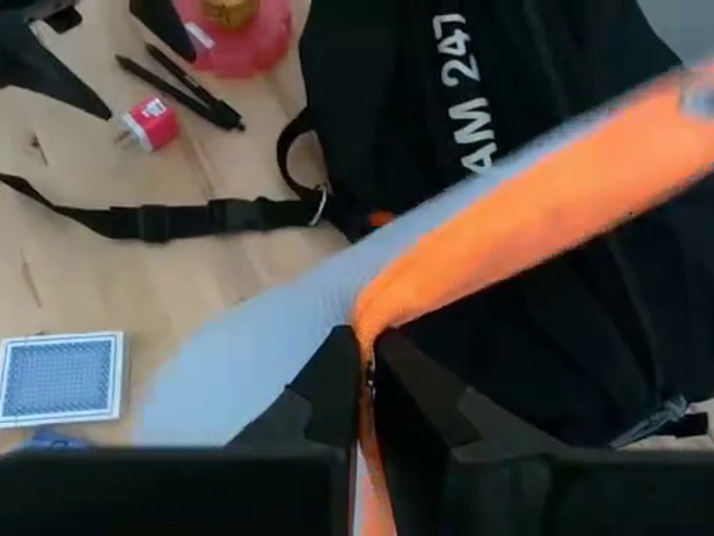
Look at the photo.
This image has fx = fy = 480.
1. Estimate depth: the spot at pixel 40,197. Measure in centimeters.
It's about 40cm away.
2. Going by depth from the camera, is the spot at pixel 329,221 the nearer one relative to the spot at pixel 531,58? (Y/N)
N
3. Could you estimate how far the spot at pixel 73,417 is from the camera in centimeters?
Estimated at 33cm.
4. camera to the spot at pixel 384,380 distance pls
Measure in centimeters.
Somewhere near 9cm.
